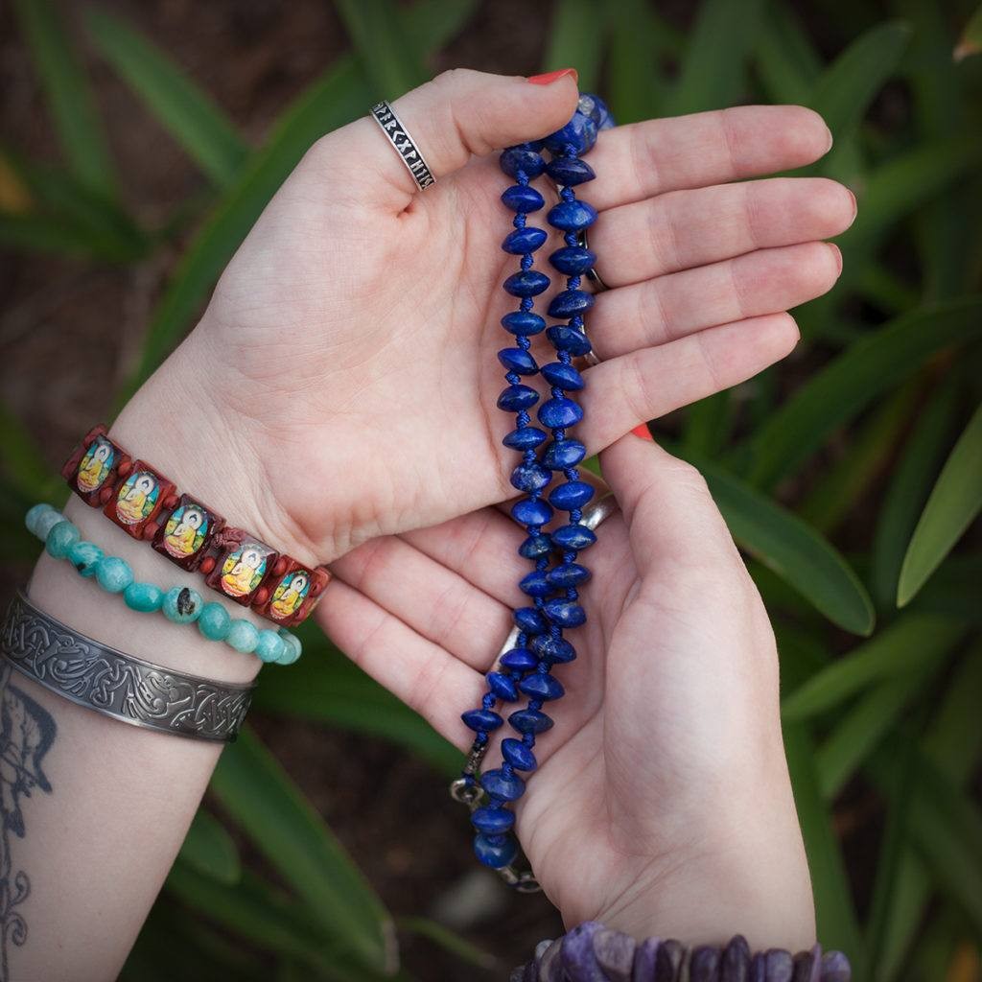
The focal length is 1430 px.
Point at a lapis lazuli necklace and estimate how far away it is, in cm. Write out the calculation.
Position in the image: (533, 484)
Edge pixels: (509, 878), (586, 95)
Size in the image = √((586 − 509)² + (878 − 95)²) = 787 px
True size ≈ 18.9 cm
Distance = focal length × true size / size in the image = 1430 × 18.9 / 787 = 34.3 cm
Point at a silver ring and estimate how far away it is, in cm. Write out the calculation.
Position in the image: (403, 145)
Edge pixels: (376, 103), (431, 187)
Size in the image = √((431 − 376)² + (187 − 103)²) = 100 px
True size ≈ 2.3 cm
Distance = focal length × true size / size in the image = 1430 × 2.3 / 100 = 32.9 cm
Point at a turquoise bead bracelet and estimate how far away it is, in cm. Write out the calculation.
Position in the image: (154, 595)
Edge pixels: (25, 524), (293, 661)
Size in the image = √((293 − 25)² + (661 − 524)²) = 301 px
True size ≈ 7.1 cm
Distance = focal length × true size / size in the image = 1430 × 7.1 / 301 = 33.7 cm
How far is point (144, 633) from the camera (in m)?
0.341
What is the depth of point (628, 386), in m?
0.343
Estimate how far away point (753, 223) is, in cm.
33.4
